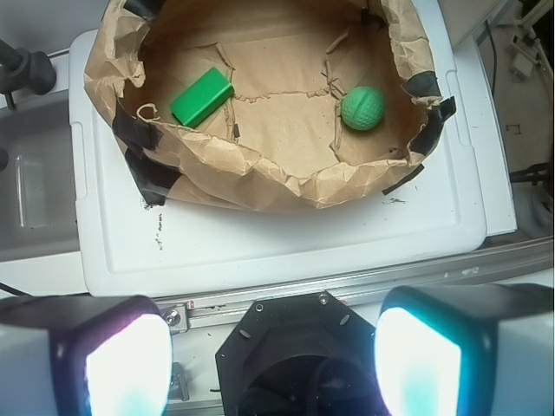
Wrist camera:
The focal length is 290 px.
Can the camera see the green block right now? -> yes
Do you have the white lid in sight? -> yes
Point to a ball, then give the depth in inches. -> <362, 108>, 10.1 inches
